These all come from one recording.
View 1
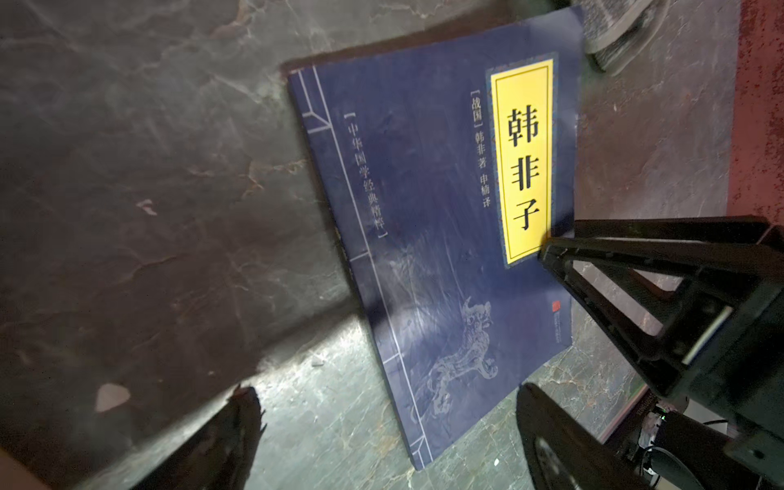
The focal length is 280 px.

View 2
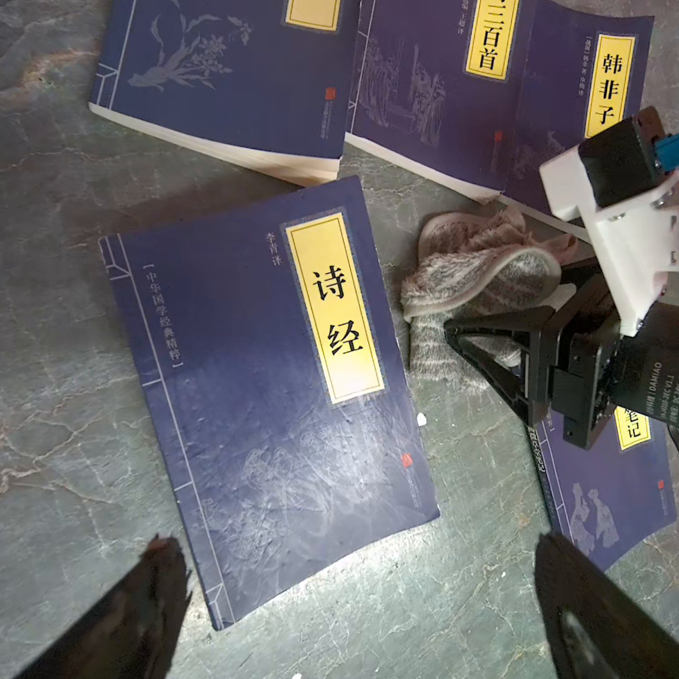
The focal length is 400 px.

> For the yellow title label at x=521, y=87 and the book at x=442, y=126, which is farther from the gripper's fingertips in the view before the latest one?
The yellow title label
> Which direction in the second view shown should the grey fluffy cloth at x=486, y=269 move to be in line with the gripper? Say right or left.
Left
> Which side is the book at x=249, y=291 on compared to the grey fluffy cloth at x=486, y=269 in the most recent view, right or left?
Left
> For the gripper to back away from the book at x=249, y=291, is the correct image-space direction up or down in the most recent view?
Down
